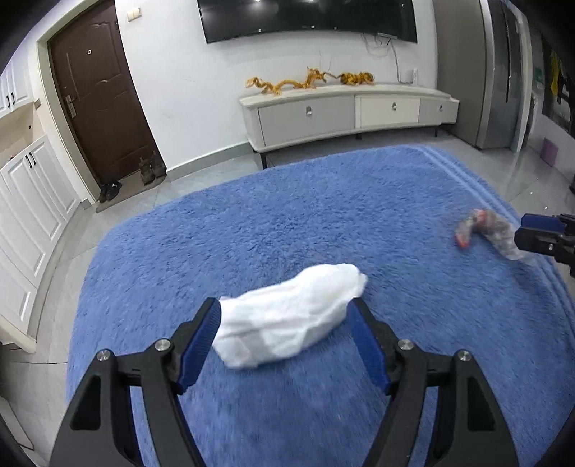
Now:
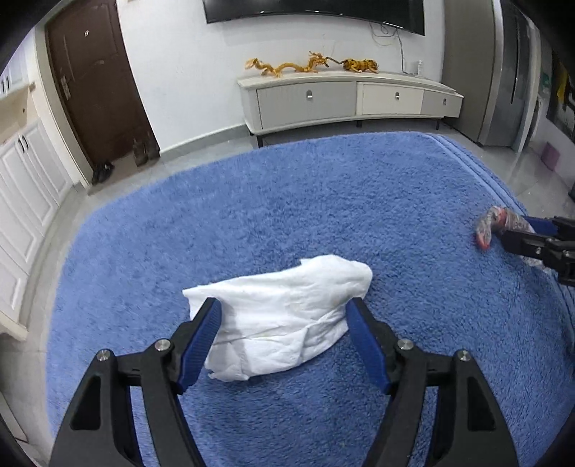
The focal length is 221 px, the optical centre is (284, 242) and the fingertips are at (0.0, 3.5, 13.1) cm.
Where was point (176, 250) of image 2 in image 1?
[195, 260]
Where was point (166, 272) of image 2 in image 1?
[187, 279]
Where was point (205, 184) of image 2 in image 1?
[217, 203]
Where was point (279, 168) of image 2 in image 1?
[281, 188]
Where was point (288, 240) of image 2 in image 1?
[290, 249]
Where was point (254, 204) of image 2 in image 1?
[260, 221]
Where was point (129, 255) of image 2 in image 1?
[151, 266]
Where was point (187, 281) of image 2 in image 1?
[206, 286]
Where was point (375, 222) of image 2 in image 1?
[363, 231]
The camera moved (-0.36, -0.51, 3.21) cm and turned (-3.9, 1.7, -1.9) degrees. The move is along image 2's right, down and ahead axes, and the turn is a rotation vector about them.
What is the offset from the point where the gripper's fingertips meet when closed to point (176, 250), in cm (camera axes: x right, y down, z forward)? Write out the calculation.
Same point in image 1: (195, 260)
Lens distortion: too large to triangulate
Depth by eye ≈ 16.5 cm
Right of the camera ≈ -8.8 cm
Down from the camera ≈ 0.7 cm
Offset = (right, down, depth) − fingertips = (-8.8, 0.7, 16.5) − (0.0, 3.5, 13.1) = (-8.8, -2.8, 3.4) cm
Between the fingers? no
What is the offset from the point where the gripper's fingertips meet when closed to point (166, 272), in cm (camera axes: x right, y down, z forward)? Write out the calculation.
Same point in image 1: (187, 279)
Lens distortion: too large to triangulate
Depth by eye ≈ 15.2 cm
Right of the camera ≈ -9.0 cm
Down from the camera ≈ 2.4 cm
Offset = (right, down, depth) − fingertips = (-9.0, 2.4, 15.2) − (0.0, 3.5, 13.1) = (-9.0, -1.1, 2.1) cm
Between the fingers? no
